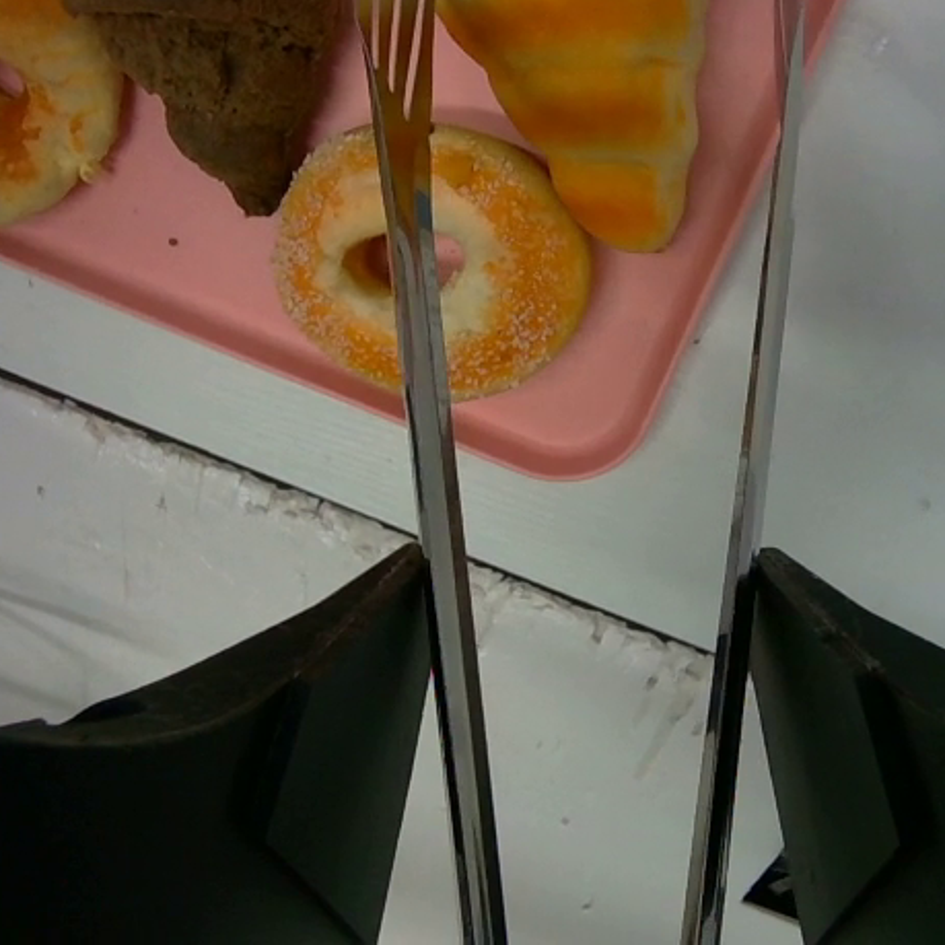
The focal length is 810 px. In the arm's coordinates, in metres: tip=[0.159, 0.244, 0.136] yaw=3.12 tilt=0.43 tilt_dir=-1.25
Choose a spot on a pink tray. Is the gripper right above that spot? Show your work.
Pink tray: pixel (153, 239)
Where the gripper would land: (656, 336)
Error right in the picture: about -0.175 m
Error up in the picture: about 0.029 m
Picture right, in the arm's axes = (cos(yaw), sin(yaw)) = (cos(3.12), sin(3.12)) = (-1.000, 0.022)
Picture up, in the arm's axes = (-sin(yaw), cos(yaw)) = (-0.022, -1.000)
Move = error right * picture right + error up * picture up = -0.175 * (-1.000, 0.022) + 0.029 * (-0.022, -1.000) = (0.174, -0.033) m
Target = tip + move = (0.159, 0.244) + (0.174, -0.033) = (0.333, 0.211) m
Distance to move = sqrt(0.174^2 + (-0.033)^2) = 0.177 m
Lined up (within 0.02 m)? 0.177 >= 0.02, so no
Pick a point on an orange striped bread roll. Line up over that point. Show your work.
Orange striped bread roll: pixel (587, 44)
Where the gripper would land: (656, 336)
Error right in the picture: about -0.014 m
Error up in the picture: about 0.087 m
Picture right, in the arm's axes = (cos(yaw), sin(yaw)) = (cos(3.12), sin(3.12)) = (-1.000, 0.022)
Picture up, in the arm's axes = (-sin(yaw), cos(yaw)) = (-0.022, -1.000)
Move = error right * picture right + error up * picture up = -0.014 * (-1.000, 0.022) + 0.087 * (-0.022, -1.000) = (0.012, -0.087) m
Target = tip + move = (0.159, 0.244) + (0.012, -0.087) = (0.171, 0.157) m
Distance to move = sqrt(0.012^2 + (-0.087)^2) = 0.088 m
Lined up already (within 0.02 m)? 0.088 >= 0.02, so no
